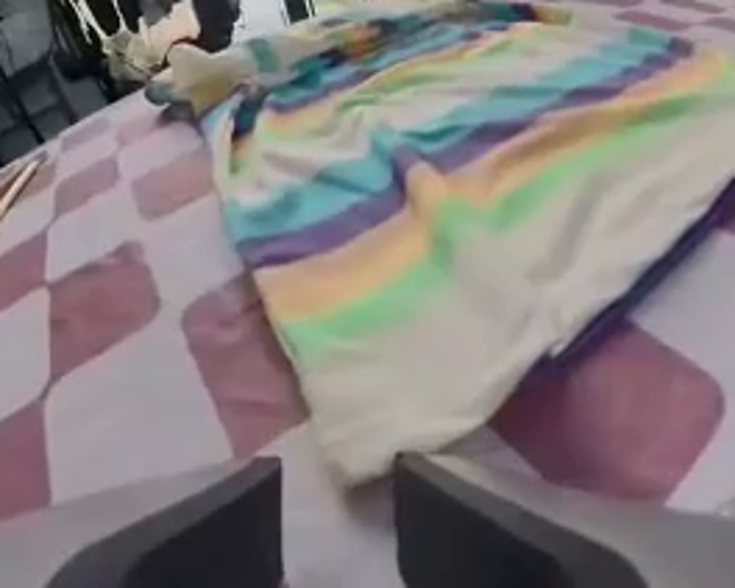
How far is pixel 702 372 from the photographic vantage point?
0.391 ft

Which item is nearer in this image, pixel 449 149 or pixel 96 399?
pixel 96 399

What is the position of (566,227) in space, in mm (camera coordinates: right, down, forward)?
(81, -26, 161)

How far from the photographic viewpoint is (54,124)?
7.375ft

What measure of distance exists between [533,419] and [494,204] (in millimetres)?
94

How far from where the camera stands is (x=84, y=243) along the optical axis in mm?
234

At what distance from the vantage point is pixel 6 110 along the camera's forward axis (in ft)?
6.62

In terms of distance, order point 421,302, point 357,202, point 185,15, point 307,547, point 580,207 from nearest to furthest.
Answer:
point 307,547 < point 421,302 < point 580,207 < point 357,202 < point 185,15

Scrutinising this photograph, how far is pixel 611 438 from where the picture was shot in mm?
114

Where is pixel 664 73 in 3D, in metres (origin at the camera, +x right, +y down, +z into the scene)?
(0.221, -0.156, 0.250)

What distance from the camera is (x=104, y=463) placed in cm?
13.3

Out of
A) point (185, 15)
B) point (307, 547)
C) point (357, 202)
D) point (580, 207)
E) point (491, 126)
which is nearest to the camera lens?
point (307, 547)

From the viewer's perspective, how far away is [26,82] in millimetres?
1995

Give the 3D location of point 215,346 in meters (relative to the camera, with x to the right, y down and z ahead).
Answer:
(-0.060, 0.022, 0.161)

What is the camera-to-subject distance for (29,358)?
173mm

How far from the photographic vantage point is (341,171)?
0.21 metres

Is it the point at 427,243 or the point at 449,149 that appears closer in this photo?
the point at 427,243

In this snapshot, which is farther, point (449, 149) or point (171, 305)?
point (449, 149)

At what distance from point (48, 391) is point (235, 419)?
9.8 cm

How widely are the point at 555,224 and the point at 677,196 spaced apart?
62 millimetres

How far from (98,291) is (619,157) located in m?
0.28

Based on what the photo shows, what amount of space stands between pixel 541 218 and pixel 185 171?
0.23 meters
